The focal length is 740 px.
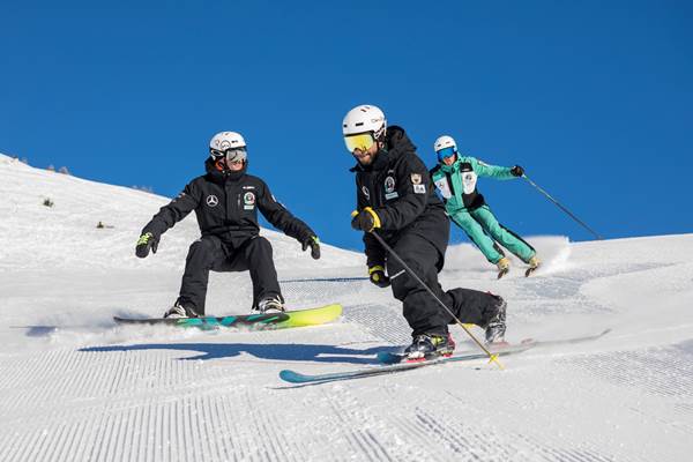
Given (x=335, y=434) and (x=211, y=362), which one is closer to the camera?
(x=335, y=434)

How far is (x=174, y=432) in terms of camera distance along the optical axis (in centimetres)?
284

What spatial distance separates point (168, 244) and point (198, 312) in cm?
844

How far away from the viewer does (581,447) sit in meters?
2.46

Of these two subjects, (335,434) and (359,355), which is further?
(359,355)

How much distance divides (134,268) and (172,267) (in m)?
0.68

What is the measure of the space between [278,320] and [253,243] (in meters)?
0.98

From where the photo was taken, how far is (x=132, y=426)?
2977 mm

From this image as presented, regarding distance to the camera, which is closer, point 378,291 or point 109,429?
point 109,429

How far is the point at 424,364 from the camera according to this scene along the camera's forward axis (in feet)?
13.4

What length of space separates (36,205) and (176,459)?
14988 millimetres

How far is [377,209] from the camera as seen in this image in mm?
4465

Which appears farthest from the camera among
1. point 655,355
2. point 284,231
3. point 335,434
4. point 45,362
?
point 284,231

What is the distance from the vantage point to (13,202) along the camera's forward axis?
52.4ft

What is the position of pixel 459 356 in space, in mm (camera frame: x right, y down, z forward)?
(674, 750, 4430)

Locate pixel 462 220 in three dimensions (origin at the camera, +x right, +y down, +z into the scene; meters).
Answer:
(1.66, -0.16, 10.59)

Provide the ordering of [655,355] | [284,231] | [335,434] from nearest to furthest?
[335,434], [655,355], [284,231]

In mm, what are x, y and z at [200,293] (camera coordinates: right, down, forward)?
(-1298, 559, 6570)

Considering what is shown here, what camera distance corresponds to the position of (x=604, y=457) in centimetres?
236

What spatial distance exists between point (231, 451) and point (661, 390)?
1987mm

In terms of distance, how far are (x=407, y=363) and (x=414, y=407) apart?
1054mm

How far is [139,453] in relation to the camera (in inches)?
103

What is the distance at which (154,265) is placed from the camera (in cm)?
1354
